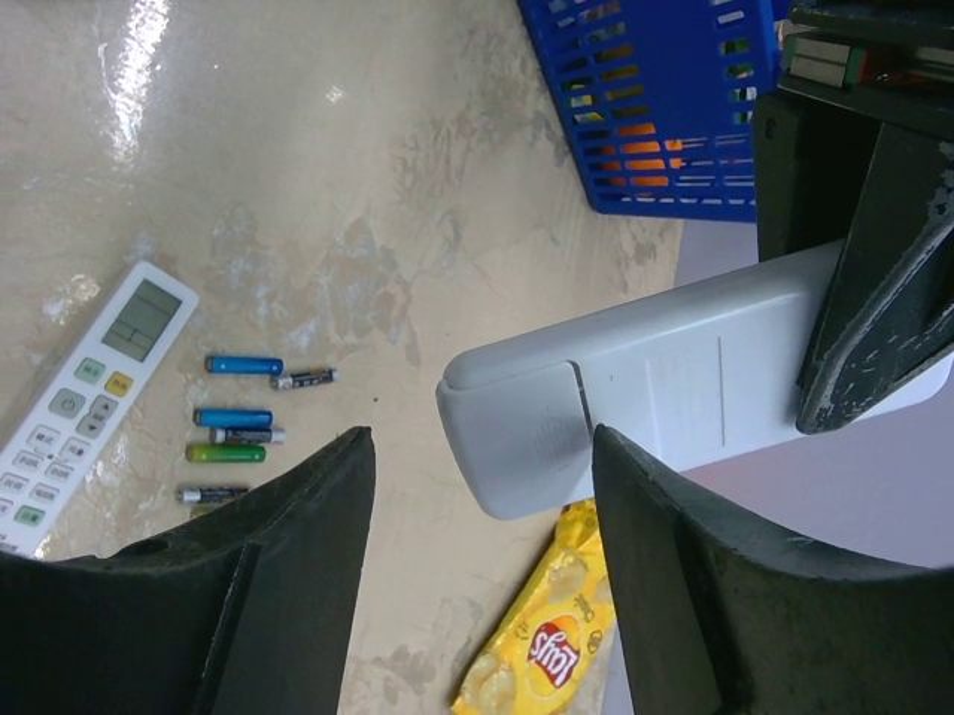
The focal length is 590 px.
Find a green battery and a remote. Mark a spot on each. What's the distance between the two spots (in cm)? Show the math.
Green battery: at (197, 453), depth ≈ 32.7 cm
Remote: at (81, 408), depth ≈ 27.5 cm
Gap in the image plane ≈ 4.2 cm
Depth gap = 32.7 − 27.5 = 5.2 cm
Straight-line distance = √(gap in the image plane² + depth gap²) = √(4.2² + 5.2²) = 6.7 cm
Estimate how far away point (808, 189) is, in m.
0.144
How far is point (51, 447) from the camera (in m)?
0.269
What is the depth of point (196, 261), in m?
0.324
